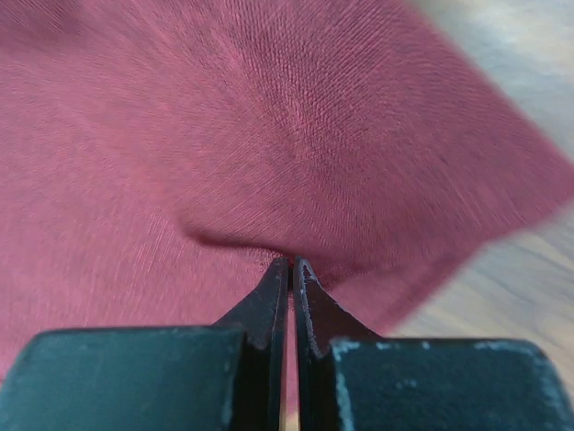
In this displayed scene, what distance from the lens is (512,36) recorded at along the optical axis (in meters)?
0.099

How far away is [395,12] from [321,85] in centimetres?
3.3

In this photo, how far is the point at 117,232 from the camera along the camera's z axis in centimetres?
18.1

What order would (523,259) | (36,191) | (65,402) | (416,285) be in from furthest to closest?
1. (36,191)
2. (416,285)
3. (523,259)
4. (65,402)

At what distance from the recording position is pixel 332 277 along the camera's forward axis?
164 mm

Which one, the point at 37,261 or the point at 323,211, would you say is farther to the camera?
the point at 37,261

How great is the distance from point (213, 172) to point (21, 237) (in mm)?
111

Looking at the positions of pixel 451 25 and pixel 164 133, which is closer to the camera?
pixel 451 25

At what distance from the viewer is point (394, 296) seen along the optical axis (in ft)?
0.528

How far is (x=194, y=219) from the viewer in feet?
0.556

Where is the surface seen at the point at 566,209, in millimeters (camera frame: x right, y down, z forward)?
(95, -2, 120)

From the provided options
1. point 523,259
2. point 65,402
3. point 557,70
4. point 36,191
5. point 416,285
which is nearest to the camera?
point 65,402

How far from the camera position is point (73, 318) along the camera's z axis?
19.4cm

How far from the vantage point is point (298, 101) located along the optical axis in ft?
0.447

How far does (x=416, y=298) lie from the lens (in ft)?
0.515

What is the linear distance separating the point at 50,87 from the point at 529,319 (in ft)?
0.734

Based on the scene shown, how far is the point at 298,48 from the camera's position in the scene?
0.415ft

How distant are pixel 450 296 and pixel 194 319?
123mm

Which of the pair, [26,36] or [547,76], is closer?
[547,76]

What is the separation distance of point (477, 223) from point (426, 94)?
5.3 centimetres

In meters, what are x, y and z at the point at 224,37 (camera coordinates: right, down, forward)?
(-0.022, -0.064, 0.130)

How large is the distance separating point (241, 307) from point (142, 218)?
10.5 cm

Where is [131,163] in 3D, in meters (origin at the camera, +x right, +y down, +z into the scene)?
(-0.071, -0.024, 0.167)
